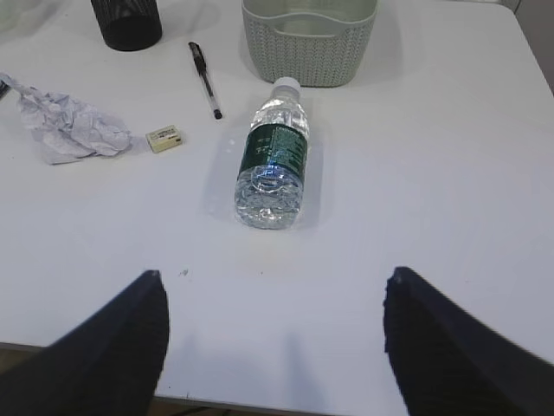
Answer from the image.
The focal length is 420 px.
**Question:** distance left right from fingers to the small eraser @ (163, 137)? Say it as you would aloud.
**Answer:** left by one hundred twelve millimetres

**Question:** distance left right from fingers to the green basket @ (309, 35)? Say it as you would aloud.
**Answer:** right by forty-four millimetres

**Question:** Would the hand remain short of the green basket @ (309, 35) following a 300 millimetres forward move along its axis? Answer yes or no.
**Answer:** yes

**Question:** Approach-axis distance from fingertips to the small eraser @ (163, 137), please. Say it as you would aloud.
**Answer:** three hundred thirty-eight millimetres

